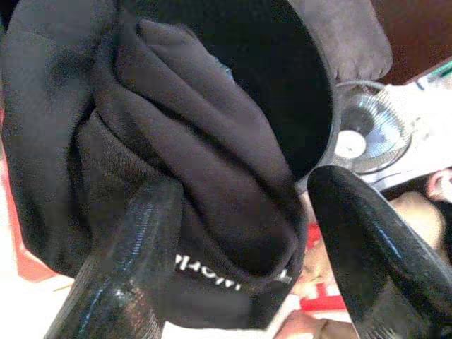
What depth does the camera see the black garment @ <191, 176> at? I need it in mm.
105
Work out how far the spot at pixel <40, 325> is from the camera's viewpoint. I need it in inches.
25.7
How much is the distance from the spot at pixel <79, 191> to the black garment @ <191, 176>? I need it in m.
0.059
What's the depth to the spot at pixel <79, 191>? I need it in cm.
12.8
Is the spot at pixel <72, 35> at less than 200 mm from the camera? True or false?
true
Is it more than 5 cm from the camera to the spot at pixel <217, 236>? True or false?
true
